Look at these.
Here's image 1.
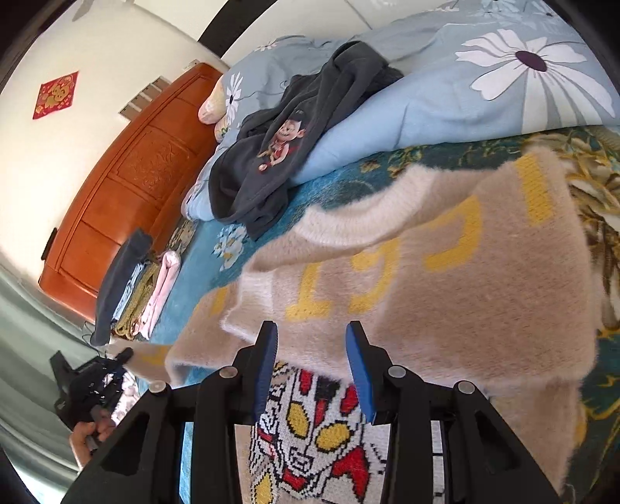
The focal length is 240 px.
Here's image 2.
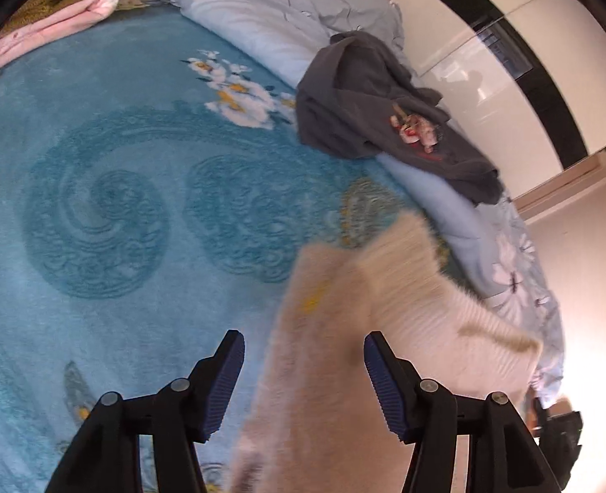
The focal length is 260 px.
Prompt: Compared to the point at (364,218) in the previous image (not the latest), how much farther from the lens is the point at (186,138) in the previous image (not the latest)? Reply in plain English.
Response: 87.4 centimeters.

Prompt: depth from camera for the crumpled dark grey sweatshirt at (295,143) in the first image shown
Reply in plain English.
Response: About 30.4 centimeters from the camera.

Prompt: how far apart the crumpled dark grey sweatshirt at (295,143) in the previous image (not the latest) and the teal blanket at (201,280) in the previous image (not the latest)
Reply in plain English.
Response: The distance is about 35.1 centimeters.

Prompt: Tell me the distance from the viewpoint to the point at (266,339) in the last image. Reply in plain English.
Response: The depth is 15.6 centimeters.

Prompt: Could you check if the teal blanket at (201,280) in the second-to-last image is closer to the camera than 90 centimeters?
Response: yes

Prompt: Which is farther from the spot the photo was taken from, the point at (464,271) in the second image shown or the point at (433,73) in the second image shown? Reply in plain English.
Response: The farther one is the point at (433,73) in the second image shown.

